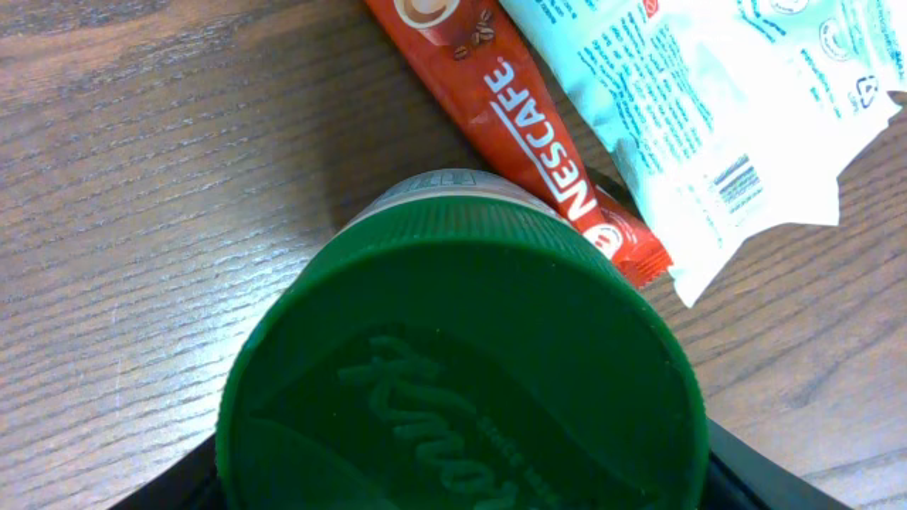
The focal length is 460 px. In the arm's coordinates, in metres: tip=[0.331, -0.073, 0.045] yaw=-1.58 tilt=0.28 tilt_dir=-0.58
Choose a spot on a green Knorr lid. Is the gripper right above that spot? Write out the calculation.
Green Knorr lid: at (461, 370)
Where the gripper would land: (423, 329)
Error right in the image: about -0.002 m
Error up in the image: about 0.024 m, after correcting for the viewing angle (in raw pixels, the point is below the landing spot)
Image right, in the arm's axes = (cos(yaw), sin(yaw)) = (cos(-1.58), sin(-1.58)) = (-0.009, -1.000)
Image up, in the arm's axes = (-sin(yaw), cos(yaw)) = (1.000, -0.009)
Move = error right * image right + error up * image up = -0.002 * (-0.009, -1.000) + 0.024 * (1.000, -0.009) = (0.024, 0.002) m
New position = tip + move = (0.331, -0.073) + (0.024, 0.002) = (0.355, -0.071) m
Length of the move = sqrt(0.024^2 + 0.002^2) = 0.024 m
Lined up (within 0.02 m)? 0.024 >= 0.02, so no
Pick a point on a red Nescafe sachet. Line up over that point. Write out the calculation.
Red Nescafe sachet: at (525, 128)
Where the gripper would land: (423, 329)
Error right in the image: about 0.026 m
Error up in the image: about 0.062 m
Image right, in the arm's axes = (cos(yaw), sin(yaw)) = (cos(-1.58), sin(-1.58)) = (-0.009, -1.000)
Image up, in the arm's axes = (-sin(yaw), cos(yaw)) = (1.000, -0.009)
Move = error right * image right + error up * image up = 0.026 * (-0.009, -1.000) + 0.062 * (1.000, -0.009) = (0.062, -0.027) m
New position = tip + move = (0.331, -0.073) + (0.062, -0.027) = (0.393, -0.100) m
Length of the move = sqrt(0.062^2 + (-0.027)^2) = 0.068 m
Lined up before the move (within 0.02 m)? 0.068 >= 0.02, so no
